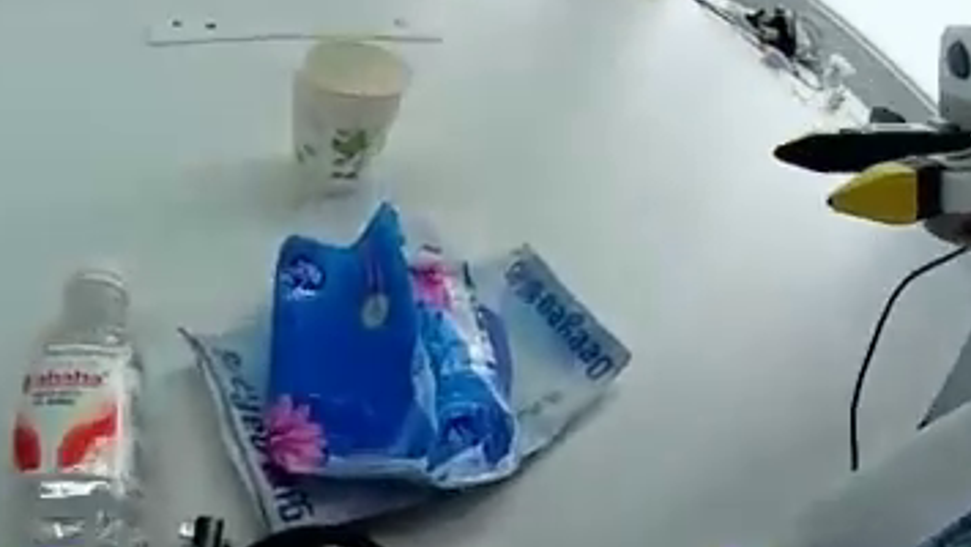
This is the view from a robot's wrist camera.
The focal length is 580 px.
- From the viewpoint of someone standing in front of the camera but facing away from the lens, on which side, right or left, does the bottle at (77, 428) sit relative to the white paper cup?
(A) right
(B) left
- B
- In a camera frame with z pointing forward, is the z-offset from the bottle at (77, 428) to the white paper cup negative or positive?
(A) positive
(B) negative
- A
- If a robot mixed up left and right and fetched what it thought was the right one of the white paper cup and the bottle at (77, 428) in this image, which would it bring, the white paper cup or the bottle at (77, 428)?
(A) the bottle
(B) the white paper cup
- A
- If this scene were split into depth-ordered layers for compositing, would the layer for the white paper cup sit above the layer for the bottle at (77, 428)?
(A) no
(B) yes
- A
